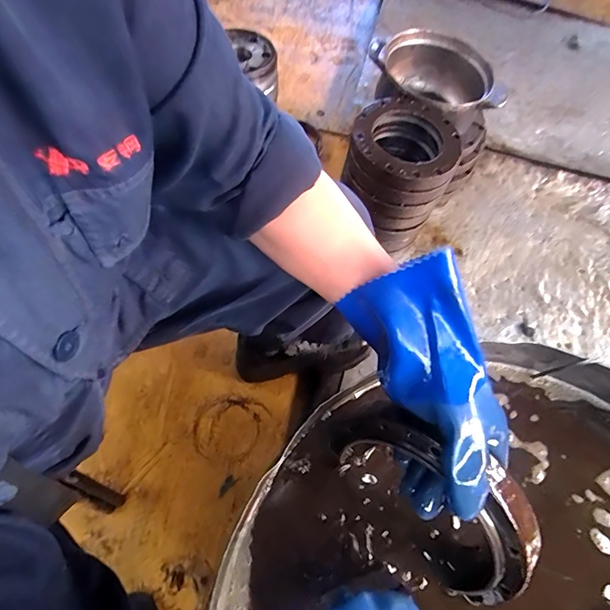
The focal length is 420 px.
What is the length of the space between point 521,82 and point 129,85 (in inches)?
59.88

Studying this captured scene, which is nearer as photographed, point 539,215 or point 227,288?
point 227,288

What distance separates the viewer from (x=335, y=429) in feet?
1.510

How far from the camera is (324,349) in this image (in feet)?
2.541

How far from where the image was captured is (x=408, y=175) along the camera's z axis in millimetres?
709

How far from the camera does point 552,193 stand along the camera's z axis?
1.061m

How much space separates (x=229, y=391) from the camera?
0.819 meters

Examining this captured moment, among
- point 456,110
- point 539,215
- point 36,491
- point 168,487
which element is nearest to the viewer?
point 36,491

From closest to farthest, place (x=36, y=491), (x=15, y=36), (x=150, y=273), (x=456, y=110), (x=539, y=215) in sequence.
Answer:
(x=15, y=36), (x=36, y=491), (x=150, y=273), (x=456, y=110), (x=539, y=215)

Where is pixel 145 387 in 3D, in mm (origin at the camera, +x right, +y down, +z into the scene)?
(-301, 156, 807)

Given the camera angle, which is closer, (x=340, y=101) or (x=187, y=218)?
(x=187, y=218)

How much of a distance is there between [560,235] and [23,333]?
1.127 m

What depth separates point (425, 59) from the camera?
0.967m

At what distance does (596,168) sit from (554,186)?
6.69 inches

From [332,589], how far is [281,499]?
0.299 ft

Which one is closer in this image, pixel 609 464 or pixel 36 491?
pixel 36 491

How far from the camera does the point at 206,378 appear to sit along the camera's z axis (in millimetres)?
825

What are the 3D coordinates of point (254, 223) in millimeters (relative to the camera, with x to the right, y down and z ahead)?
(-42, -67, 347)

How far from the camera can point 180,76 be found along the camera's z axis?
25.2 centimetres

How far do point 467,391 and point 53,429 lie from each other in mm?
358

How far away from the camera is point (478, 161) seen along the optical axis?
1078 millimetres

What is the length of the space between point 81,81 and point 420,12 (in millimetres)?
1750

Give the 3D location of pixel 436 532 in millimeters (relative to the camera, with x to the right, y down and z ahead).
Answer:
(130, 226, 419)
